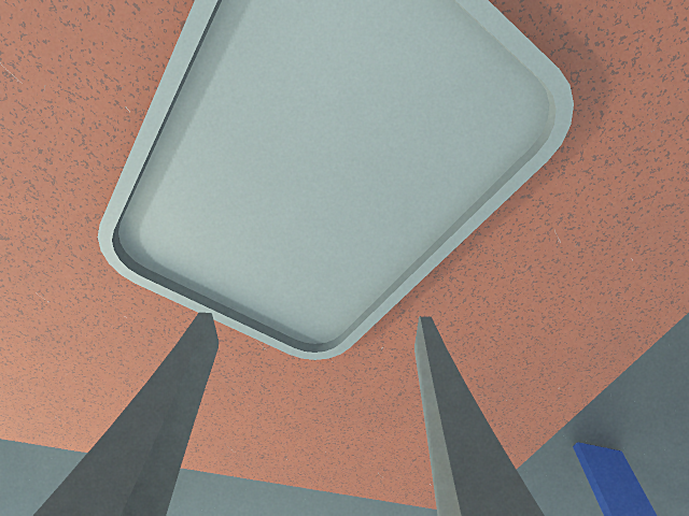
Query: Tell me if point (600, 149) is farther away than point (180, 282).
Result: No.
Query: Which is the more faraway one, the tray at (326, 158) or point (273, 264)?
Result: point (273, 264)
Query: How far does the camera sit from point (635, 356) in centimeters?
Result: 31.7
Query: Camera-to-point (450, 169) range in centimeters?
Result: 22.7
Query: Who's closer to the camera, point (305, 401) or point (364, 260)?
Result: point (364, 260)
